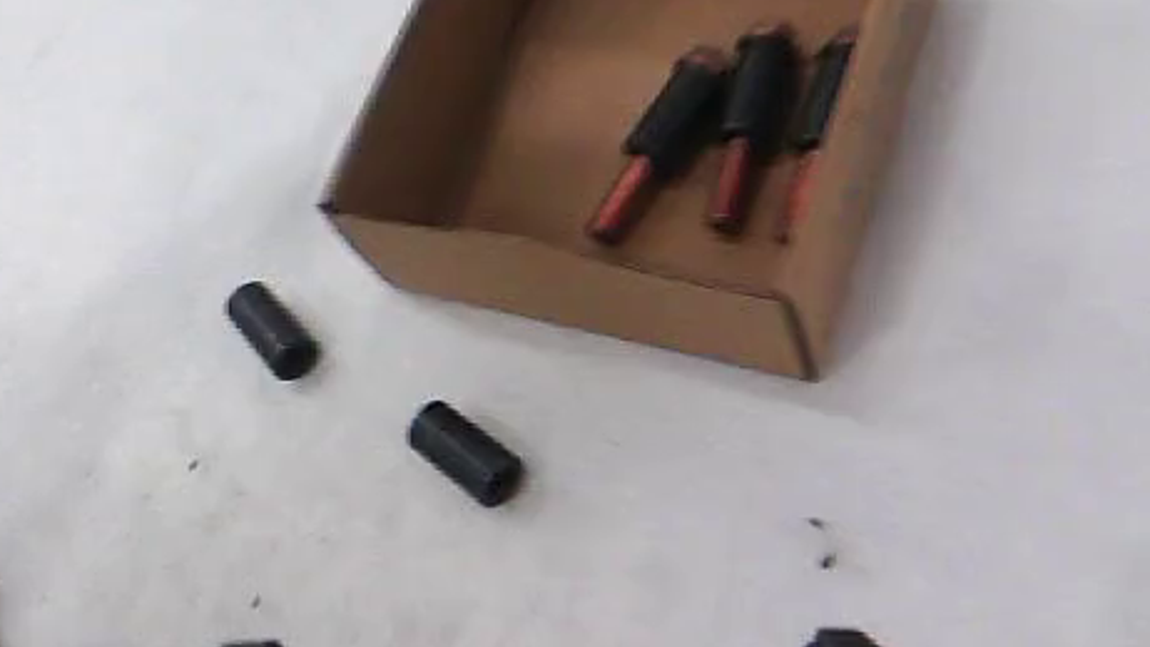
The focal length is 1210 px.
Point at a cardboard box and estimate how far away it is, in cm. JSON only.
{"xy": [571, 269], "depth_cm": 34.4}
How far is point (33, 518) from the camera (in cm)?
39.9
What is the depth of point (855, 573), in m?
0.318
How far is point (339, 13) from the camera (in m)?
0.463
